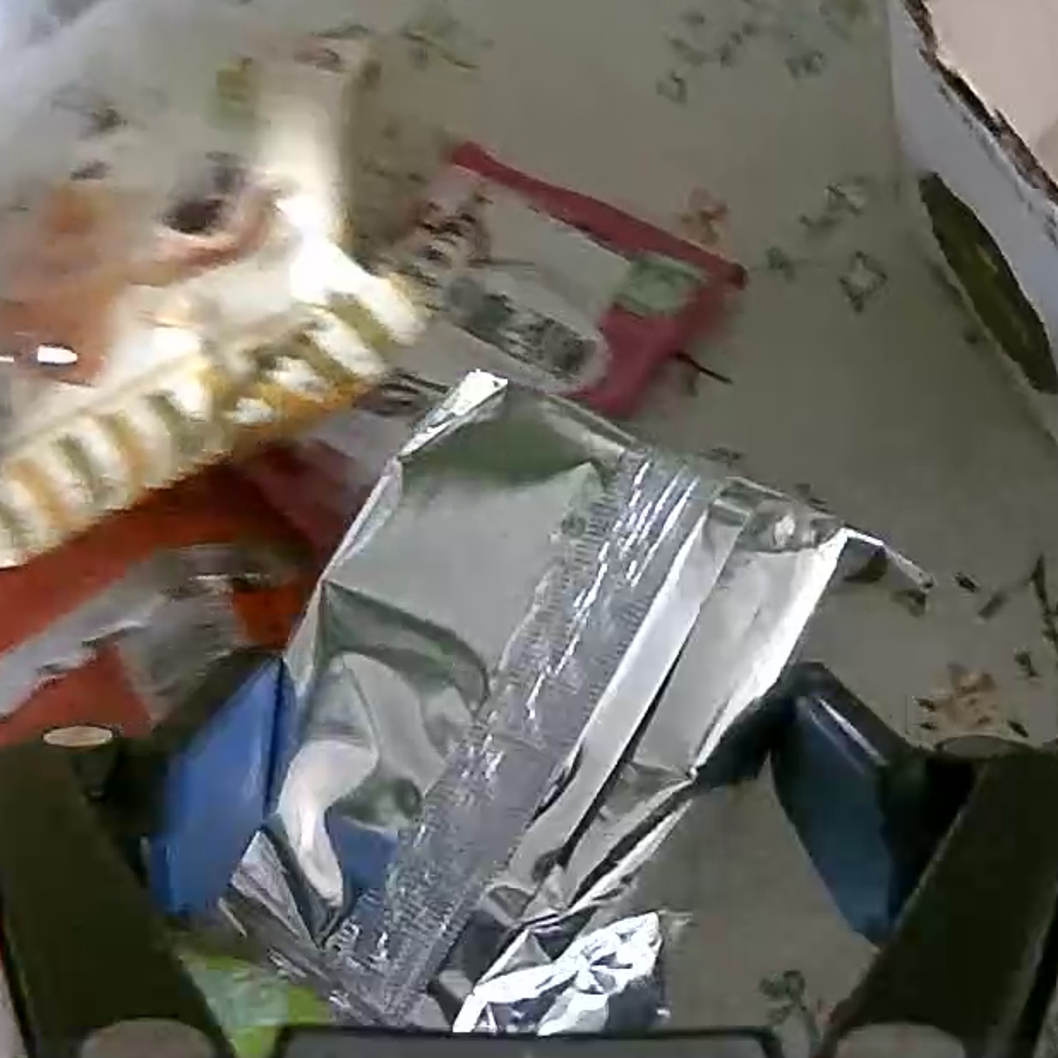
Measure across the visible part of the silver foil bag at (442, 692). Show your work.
Actual span ≈ 4.5 cm
Edges: (303, 622), (681, 813)
Apparent span = √((681 − 303)² + (813 − 622)²) = 424 px
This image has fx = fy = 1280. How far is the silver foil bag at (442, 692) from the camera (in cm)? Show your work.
Distance = focal length × actual span / apparent span = 1280 × 4.5 / 424 = 13.6 cm
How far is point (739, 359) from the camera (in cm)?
22.4
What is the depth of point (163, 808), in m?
0.097
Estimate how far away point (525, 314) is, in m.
0.229
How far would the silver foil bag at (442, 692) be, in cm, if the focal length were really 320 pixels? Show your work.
Distance = focal length × actual span / apparent span = 320 × 4.5 / 424 = 3.4 cm
